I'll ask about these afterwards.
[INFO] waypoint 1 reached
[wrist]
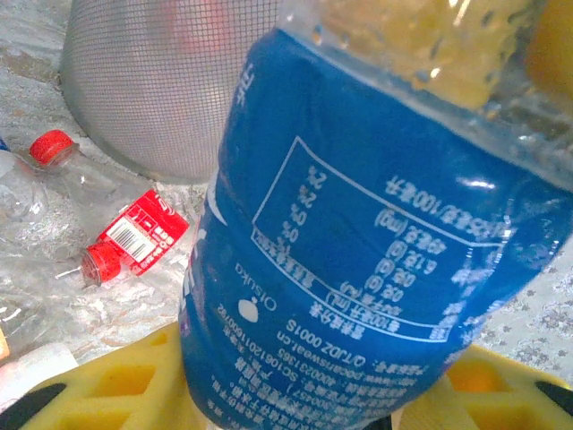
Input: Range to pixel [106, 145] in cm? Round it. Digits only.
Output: 33
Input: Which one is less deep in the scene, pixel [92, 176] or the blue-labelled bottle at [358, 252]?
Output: blue-labelled bottle at [358, 252]
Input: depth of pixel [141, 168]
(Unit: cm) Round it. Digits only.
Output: 35
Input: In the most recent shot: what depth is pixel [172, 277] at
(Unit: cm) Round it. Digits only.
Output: 34
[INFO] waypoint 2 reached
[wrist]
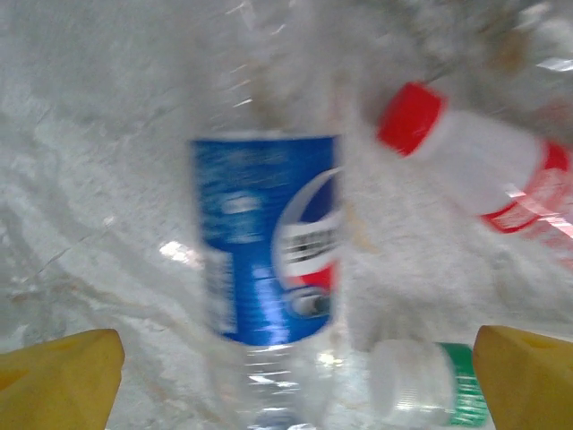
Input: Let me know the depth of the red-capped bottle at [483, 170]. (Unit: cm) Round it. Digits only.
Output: 15
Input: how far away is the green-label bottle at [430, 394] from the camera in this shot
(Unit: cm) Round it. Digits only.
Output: 16
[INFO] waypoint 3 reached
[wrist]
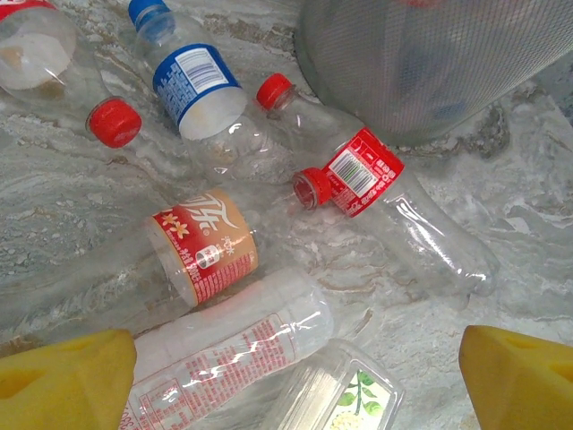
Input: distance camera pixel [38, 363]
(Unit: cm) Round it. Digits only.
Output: 7
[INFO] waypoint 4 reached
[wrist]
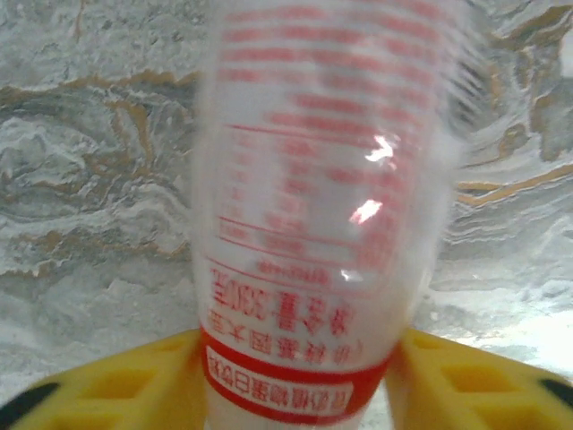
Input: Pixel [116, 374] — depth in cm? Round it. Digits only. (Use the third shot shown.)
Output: 9
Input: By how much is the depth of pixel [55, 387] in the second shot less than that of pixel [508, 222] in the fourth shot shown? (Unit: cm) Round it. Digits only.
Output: 3
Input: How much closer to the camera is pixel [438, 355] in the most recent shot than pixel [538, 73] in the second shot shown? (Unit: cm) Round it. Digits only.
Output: 10
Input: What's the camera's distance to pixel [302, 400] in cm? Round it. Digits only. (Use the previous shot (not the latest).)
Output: 20
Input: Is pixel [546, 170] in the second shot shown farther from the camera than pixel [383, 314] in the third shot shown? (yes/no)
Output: no
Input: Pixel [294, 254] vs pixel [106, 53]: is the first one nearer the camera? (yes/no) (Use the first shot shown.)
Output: yes
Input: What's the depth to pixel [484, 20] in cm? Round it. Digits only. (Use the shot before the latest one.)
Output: 22
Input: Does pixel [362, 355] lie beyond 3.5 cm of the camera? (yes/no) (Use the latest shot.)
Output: yes
